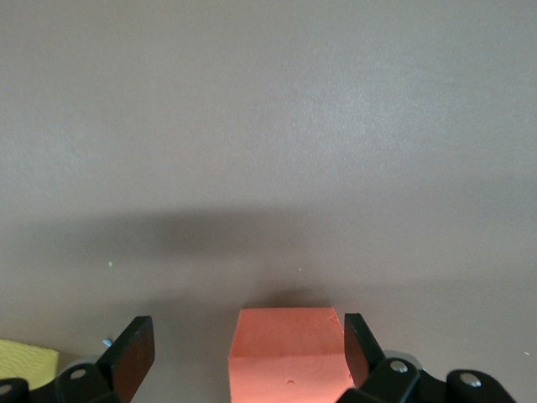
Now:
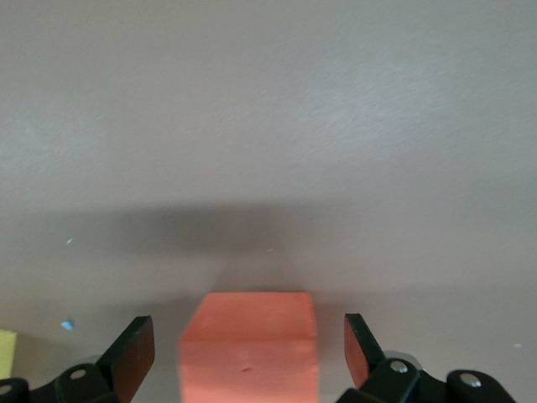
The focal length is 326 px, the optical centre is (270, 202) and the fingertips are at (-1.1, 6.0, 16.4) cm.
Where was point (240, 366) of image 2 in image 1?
[283, 378]
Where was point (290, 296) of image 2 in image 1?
[318, 311]
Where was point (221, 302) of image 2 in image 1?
[257, 318]
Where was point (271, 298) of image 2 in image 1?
[299, 312]
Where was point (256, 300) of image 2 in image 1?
[286, 315]
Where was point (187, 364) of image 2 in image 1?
[236, 378]
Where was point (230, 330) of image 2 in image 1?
[270, 345]
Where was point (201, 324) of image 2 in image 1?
[243, 340]
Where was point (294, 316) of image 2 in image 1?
[324, 331]
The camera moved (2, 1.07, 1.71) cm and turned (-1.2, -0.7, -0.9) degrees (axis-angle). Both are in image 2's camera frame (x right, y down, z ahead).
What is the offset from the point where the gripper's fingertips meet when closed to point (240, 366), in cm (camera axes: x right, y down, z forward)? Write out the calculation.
In image 1: (283, 378)
Lens distortion: small
Corrected for the turn = (283, 378) rotated by (1.2, 0.7, 0.9) degrees = (284, 370)
Disparity in x = 284 − 240 = 44 px
Pixels from centre = 284 − 270 = 14 px
Depth = (focal length × move right − pixels from centre × move ahead) ÷ disparity = (326 × 2 − 14 × 1.71) ÷ 44 = (652 − 23.94) ÷ 44 = 628.06 ÷ 44 = 14.3 cm
Right of the camera = (x − centre x) × depth ÷ focal length = (240 − 270) × 14.3 ÷ 326 = -1.3 cm
Down from the camera = (y − centre y) × depth ÷ focal length = (366 − 202) × 14.3 ÷ 326 = 7.2 cm
Offset = (right, down, depth) − fingertips = (-1.3, 7.2, 14.3) − (-1.1, 6.0, 16.4) = (-0.2, 1.2, -2.1) cm
If I closed now, would that point be between the fingertips? maybe
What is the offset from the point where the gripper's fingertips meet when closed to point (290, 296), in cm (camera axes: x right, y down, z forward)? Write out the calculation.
In image 1: (318, 311)
Lens distortion: small
Corrected for the turn = (318, 311) rotated by (1.2, 0.7, 0.9) degrees = (320, 304)
Disparity in x = 320 − 290 = 30 px
Pixels from centre = 320 − 270 = 50 px
Depth = (focal length × move right − pixels from centre × move ahead) ÷ disparity = (326 × 2 − 50 × 1.71) ÷ 30 = (652 − 85.5) ÷ 30 = 566.5 ÷ 30 = 18.9 cm
Right of the camera = (x − centre x) × depth ÷ focal length = (290 − 270) × 18.9 ÷ 326 = 1.2 cm
Down from the camera = (y − centre y) × depth ÷ focal length = (296 − 202) × 18.9 ÷ 326 = 5.4 cm
Offset = (right, down, depth) − fingertips = (1.2, 5.4, 18.9) − (-1.1, 6.0, 16.4) = (2.3, -0.6, 2.5) cm
If I closed now, would that point be between the fingertips? no
